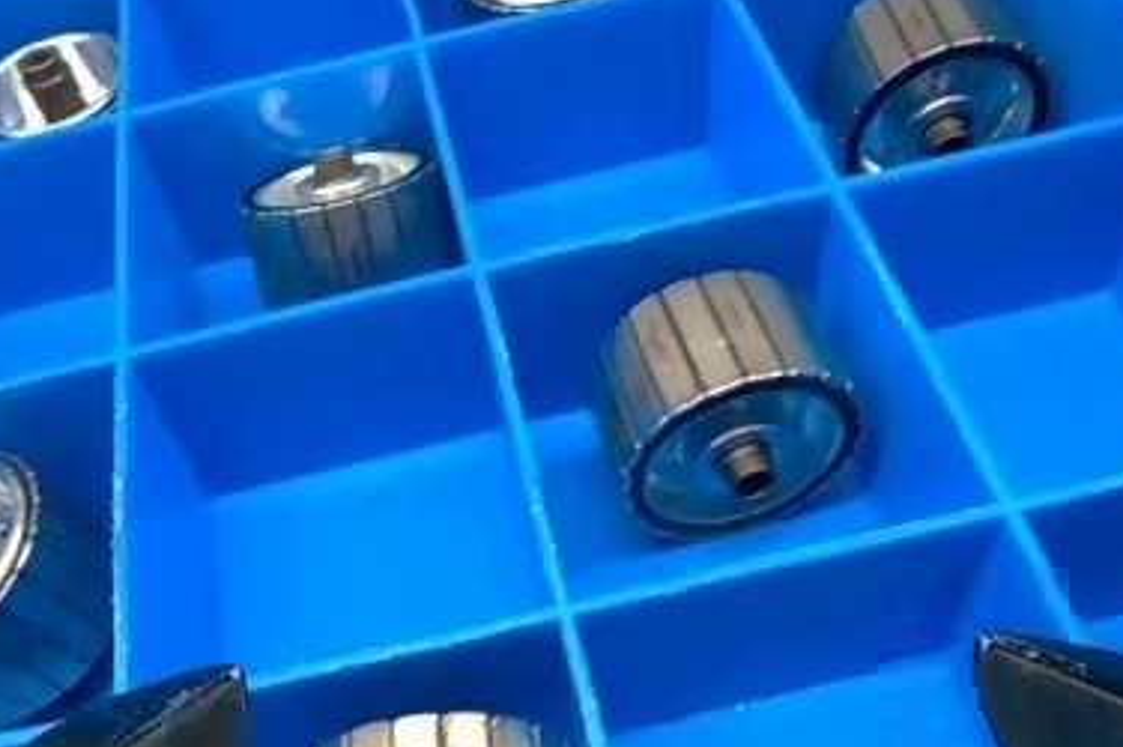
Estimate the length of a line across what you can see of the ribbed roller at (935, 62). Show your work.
Physical size ≈ 3.2 cm
Edge pixels: (820, 92), (1025, 40)
Apparent size = √((1025 - 820)² + (92 - 40)²) = 211 px
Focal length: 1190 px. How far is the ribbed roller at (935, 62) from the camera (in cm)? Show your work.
Depth = focal length × physical size / apparent size = 1190 × 3.2 / 211 = 18.0 cm
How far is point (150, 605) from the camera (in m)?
0.147
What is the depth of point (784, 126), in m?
0.176
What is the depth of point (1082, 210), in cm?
17.2
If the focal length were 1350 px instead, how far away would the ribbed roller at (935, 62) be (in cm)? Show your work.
Depth = focal length × physical size / apparent size = 1350 × 3.2 / 211 = 20.5 cm
